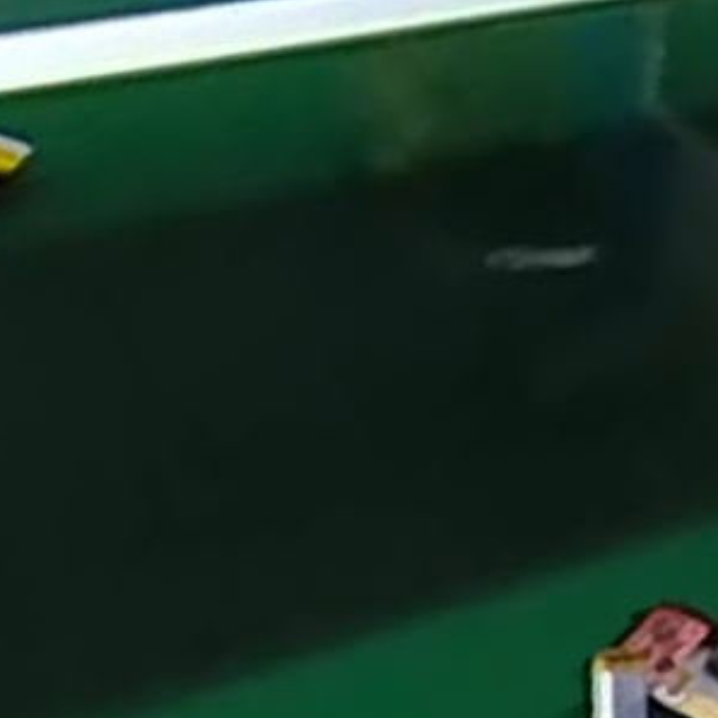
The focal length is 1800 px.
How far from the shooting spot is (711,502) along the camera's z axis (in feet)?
7.016

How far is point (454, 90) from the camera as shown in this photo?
1.432 m

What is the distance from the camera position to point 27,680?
5.107 feet

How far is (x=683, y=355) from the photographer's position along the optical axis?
214.7 cm

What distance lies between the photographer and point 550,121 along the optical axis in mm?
1492

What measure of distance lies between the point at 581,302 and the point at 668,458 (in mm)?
212

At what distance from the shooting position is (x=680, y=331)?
214.7cm

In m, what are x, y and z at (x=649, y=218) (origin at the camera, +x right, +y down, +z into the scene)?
(0.342, -0.166, 2.140)

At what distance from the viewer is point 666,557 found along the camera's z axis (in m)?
0.475

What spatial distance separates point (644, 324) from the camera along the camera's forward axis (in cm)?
212.8

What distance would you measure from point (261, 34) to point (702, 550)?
346 mm

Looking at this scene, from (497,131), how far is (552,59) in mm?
74

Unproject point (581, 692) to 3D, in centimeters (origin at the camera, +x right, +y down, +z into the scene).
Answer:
(5.4, 8.1, 43.9)

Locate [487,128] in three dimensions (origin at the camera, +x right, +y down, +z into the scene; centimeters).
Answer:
(10.5, -18.7, 147.1)

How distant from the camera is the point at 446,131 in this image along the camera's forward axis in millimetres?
1460
